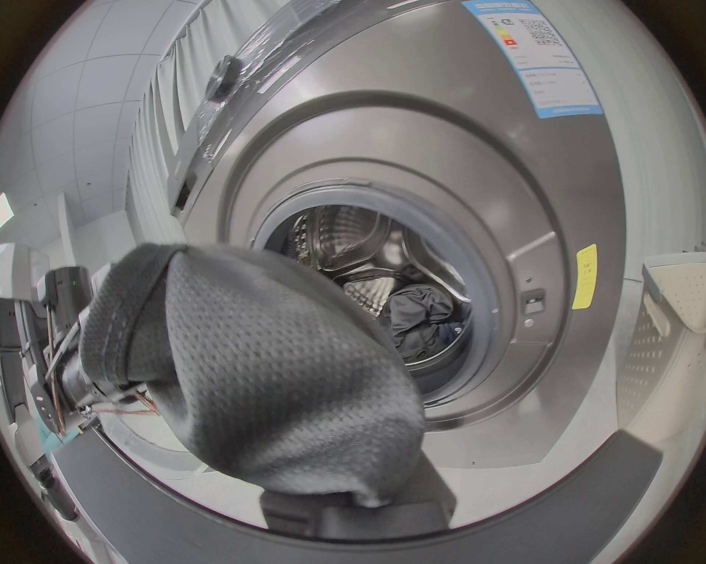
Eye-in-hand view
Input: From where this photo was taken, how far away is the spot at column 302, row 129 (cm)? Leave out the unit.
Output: 13.9
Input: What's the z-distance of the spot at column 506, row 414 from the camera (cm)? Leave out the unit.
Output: 17.6
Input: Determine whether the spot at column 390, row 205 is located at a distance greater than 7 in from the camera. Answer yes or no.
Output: No.
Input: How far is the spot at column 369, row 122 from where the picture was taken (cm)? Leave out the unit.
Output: 11.9
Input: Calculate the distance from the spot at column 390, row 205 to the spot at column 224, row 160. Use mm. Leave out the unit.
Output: 208
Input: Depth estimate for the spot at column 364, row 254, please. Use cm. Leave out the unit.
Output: 50.1
